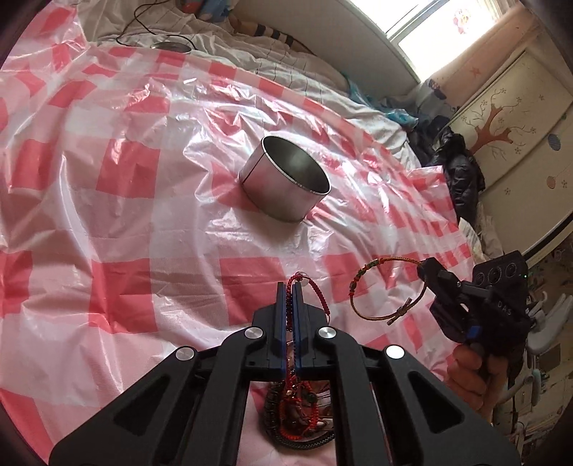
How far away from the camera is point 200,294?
149 millimetres

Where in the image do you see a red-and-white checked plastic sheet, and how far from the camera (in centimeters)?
(125, 172), 14.7 centimeters

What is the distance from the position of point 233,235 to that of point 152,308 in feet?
0.30

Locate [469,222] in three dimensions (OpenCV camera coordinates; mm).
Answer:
(840, -51, 743)

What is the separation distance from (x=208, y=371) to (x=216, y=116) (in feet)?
0.96

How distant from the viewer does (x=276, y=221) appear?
23.7cm

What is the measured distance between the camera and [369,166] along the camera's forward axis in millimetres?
558

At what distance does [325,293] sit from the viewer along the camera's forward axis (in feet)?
0.70

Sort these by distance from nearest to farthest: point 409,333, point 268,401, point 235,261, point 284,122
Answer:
point 268,401 < point 235,261 < point 409,333 < point 284,122

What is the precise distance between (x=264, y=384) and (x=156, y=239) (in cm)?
13.7

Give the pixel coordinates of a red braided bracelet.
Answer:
(319,292)

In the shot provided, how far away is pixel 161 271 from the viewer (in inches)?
5.51

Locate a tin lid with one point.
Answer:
(171, 47)

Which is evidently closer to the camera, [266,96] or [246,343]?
[246,343]

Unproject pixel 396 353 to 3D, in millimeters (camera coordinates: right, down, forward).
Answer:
(38, 41, 61)

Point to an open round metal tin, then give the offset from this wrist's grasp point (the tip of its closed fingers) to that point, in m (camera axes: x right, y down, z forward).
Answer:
[283, 183], offset (-0.001, -0.084, 0.082)

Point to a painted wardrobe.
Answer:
(509, 125)

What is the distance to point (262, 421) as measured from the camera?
4.60 inches

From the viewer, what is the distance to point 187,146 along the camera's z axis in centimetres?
19.8

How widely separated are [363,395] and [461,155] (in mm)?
1239

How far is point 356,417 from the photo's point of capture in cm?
3.9

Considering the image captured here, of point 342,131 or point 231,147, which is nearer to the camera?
point 231,147
